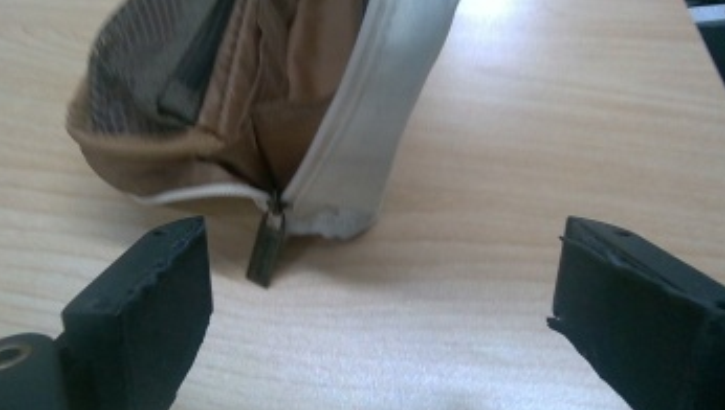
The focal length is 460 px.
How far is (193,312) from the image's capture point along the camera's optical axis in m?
0.086

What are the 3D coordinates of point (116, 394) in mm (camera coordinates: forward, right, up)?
(64, -36, -28)

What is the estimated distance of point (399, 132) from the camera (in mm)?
131

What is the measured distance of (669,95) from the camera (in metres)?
0.221

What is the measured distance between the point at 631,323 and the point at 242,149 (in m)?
0.110

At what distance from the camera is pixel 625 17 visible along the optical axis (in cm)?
26.0

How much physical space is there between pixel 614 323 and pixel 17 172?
8.99 inches

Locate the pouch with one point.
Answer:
[267, 90]

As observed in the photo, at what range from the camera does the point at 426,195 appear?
18.5 centimetres

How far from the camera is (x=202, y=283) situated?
90 mm

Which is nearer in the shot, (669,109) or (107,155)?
(107,155)

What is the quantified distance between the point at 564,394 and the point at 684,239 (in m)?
0.081

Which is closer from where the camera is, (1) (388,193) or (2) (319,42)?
(1) (388,193)

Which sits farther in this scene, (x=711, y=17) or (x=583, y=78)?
(x=711, y=17)

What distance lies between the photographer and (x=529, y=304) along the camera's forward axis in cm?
15.7

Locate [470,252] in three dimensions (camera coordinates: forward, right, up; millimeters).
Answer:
(169, 40, -17)

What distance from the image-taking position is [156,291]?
7.2 centimetres

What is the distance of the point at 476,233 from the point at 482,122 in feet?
0.201
